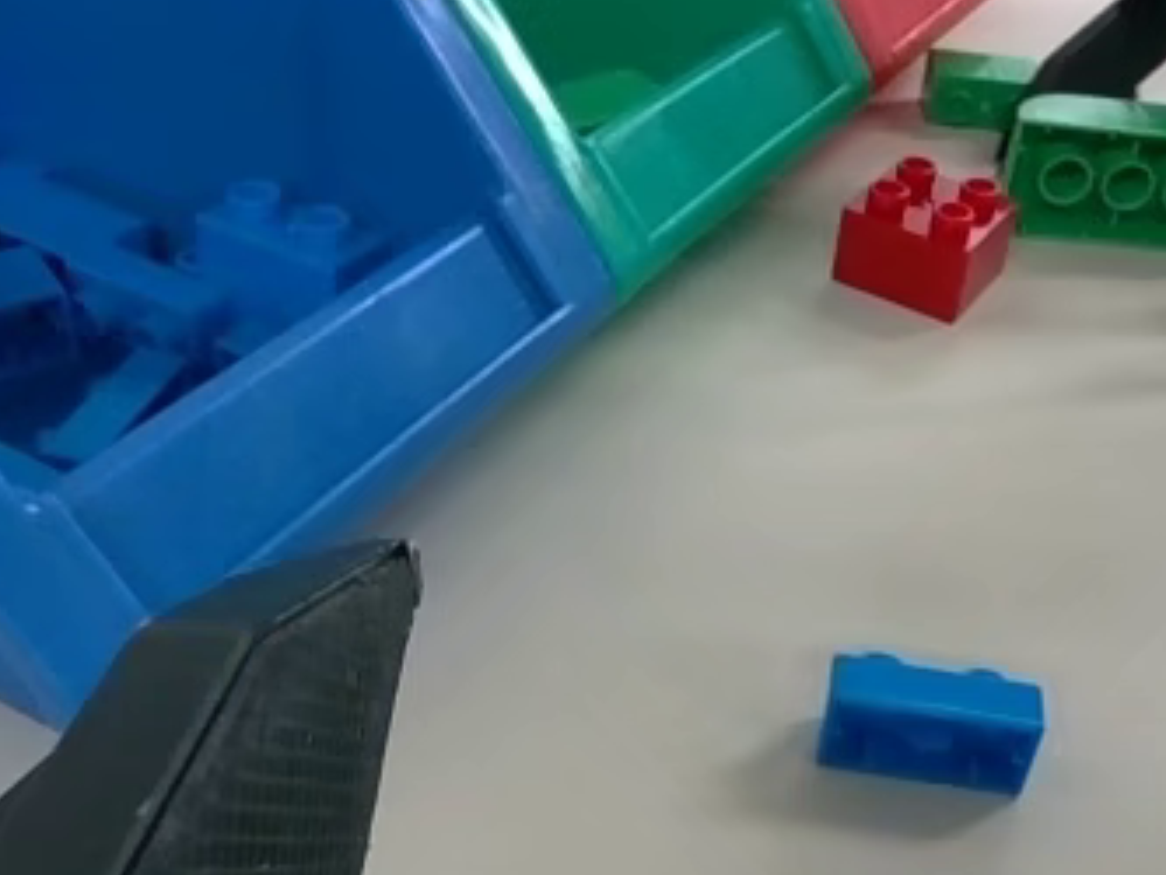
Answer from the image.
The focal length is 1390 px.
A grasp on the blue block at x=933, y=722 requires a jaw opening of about 1.8 centimeters.
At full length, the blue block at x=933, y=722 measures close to 3.2 centimeters.
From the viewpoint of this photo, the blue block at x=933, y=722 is 20.6 centimeters away.
